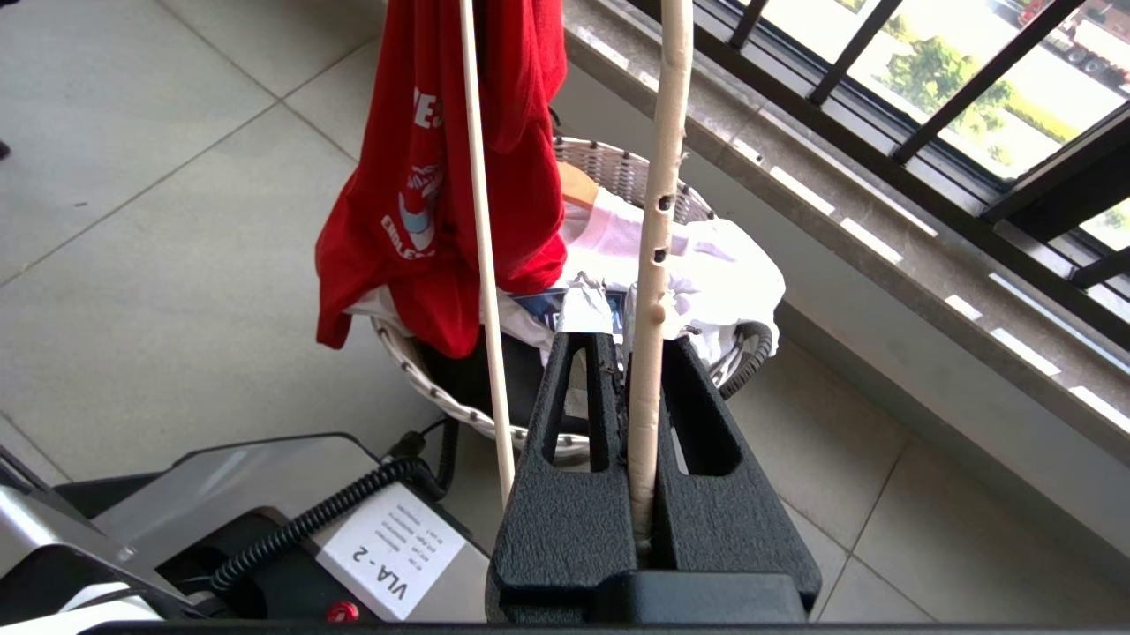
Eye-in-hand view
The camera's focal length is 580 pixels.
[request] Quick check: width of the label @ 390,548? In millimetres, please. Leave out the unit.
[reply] 102
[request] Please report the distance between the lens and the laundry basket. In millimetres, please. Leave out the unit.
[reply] 661
